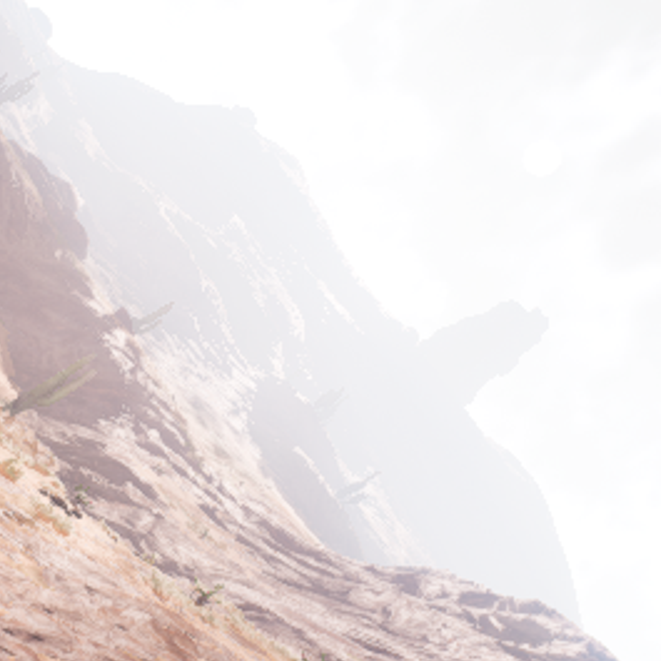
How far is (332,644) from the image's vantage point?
29.4 m

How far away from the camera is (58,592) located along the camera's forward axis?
8.70 metres

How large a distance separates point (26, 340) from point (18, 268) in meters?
7.33

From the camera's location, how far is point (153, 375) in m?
55.8

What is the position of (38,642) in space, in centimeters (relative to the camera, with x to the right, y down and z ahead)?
(-282, 298, 732)

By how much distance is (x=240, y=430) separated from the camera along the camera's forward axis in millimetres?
77210

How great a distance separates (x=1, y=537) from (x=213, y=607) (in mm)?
5286

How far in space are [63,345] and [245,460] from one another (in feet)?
72.7

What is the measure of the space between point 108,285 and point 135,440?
30.0 meters

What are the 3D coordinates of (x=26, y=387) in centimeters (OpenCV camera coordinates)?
(-1809, 341, 4458)

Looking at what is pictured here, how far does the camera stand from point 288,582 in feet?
144

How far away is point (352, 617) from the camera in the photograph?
41205mm

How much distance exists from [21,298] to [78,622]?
47328 mm

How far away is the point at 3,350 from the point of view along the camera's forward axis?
45.4 metres

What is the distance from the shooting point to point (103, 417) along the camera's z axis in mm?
47003

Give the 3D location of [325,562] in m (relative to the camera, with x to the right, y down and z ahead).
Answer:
(-0.84, 13.92, 49.68)

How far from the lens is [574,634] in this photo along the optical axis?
54111mm
